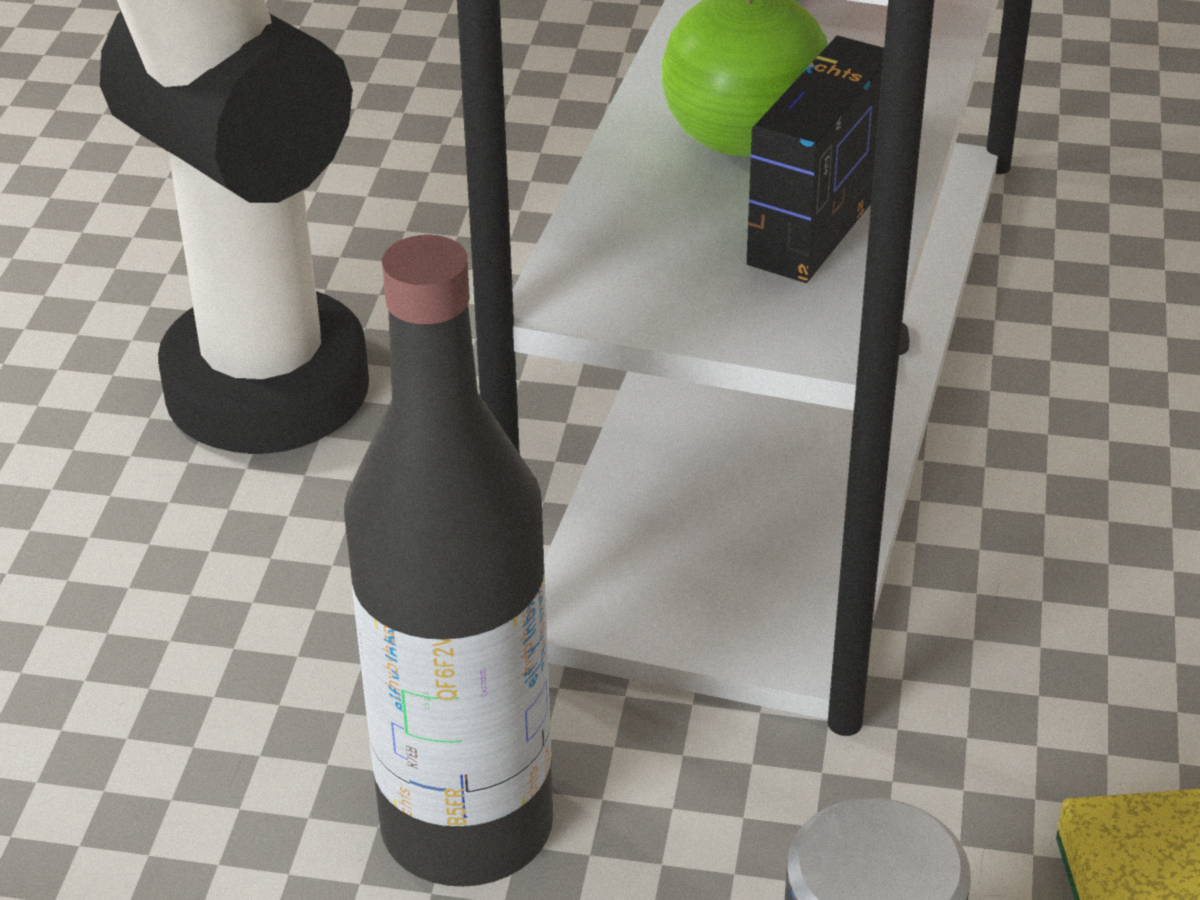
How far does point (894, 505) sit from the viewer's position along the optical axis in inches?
43.77

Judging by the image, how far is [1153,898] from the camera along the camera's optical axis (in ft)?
2.992

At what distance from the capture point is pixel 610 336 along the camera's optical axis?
91.8 centimetres

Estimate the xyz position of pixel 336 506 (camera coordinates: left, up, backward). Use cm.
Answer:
(13.4, -2.9, -113.5)

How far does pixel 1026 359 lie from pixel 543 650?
0.429 metres

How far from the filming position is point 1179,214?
132.1cm

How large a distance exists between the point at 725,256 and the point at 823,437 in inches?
8.48

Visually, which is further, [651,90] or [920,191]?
[651,90]

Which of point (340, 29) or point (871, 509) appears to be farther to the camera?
point (340, 29)

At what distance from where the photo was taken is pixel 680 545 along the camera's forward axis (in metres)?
1.091

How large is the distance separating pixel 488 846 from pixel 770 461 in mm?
289

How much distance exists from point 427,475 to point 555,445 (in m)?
0.352

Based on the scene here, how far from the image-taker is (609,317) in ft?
3.045

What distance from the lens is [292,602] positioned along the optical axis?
108.3cm

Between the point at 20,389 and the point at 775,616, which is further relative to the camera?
the point at 20,389

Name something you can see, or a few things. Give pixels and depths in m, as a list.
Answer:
- box [814, 161]: 0.903 m

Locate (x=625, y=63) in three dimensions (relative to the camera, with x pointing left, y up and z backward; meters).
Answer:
(-0.017, 0.251, -1.456)

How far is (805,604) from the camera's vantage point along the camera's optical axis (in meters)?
1.060
